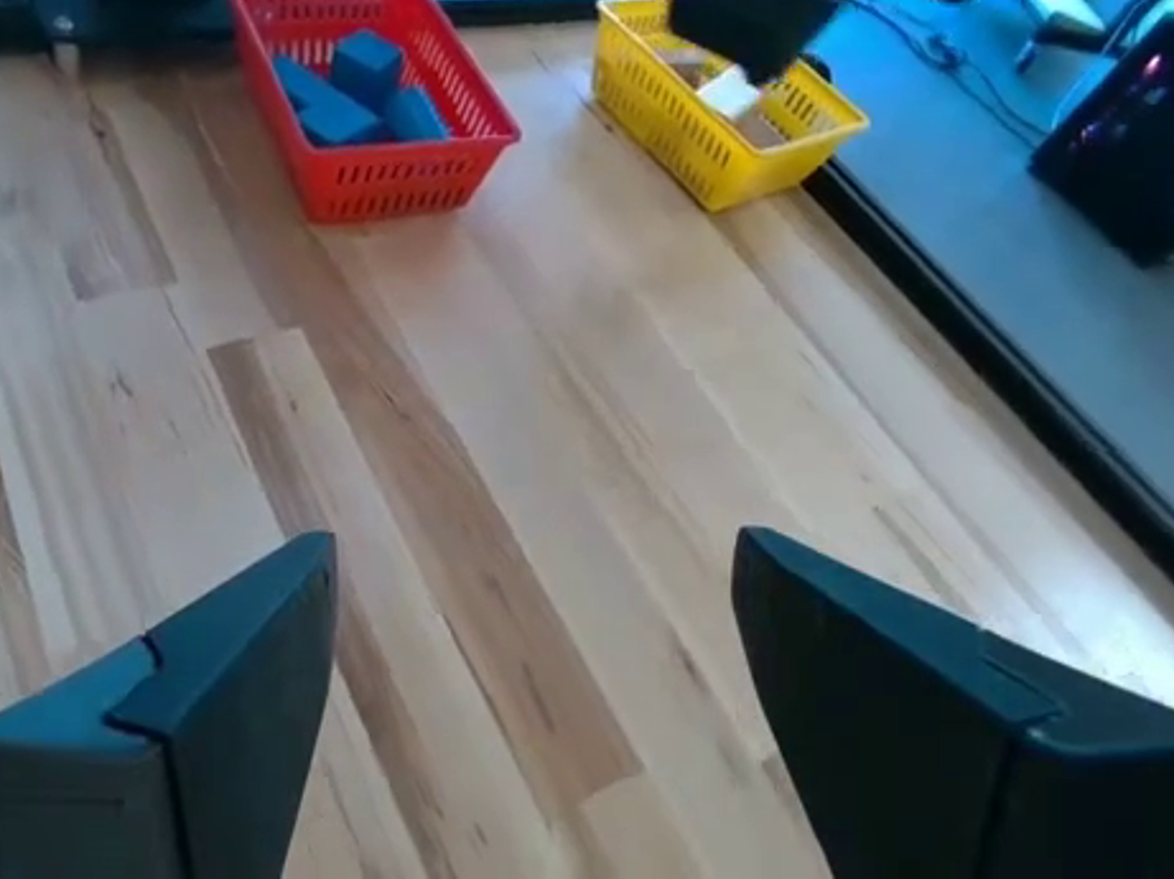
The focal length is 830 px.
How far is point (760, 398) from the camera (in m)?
0.425
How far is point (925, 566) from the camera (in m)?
0.387
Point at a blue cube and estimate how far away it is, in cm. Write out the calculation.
Pixel: (367, 62)
Opposite edges: (337, 49), (396, 85)
Apparent size = √((396 - 337)² + (85 - 49)²) = 69 px
True size ≈ 3.8 cm
Distance from the camera = focal length · true size / apparent size = 830 · 3.8 / 69 = 45.7 cm
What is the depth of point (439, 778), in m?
0.280
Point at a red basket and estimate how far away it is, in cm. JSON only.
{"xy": [301, 8], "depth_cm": 46.6}
